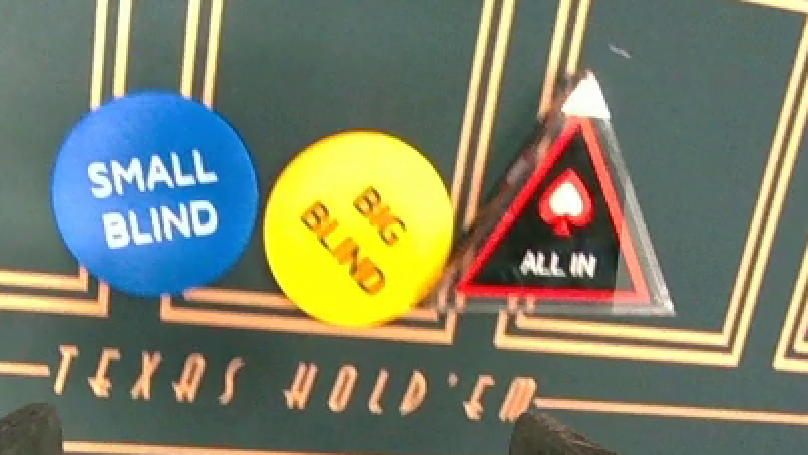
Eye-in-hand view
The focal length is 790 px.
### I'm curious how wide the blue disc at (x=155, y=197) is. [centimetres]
4.8

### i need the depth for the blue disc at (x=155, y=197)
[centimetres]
18.8

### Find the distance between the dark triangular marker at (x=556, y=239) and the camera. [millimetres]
206

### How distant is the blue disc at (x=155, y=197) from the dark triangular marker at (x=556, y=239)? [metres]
0.103

